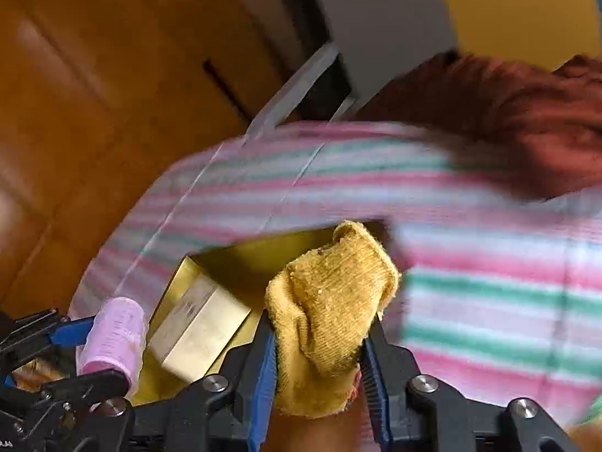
how wide would u say the mustard-yellow cloth @ (331, 312) is
I need it in inches. Return JSON.
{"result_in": 1.5}
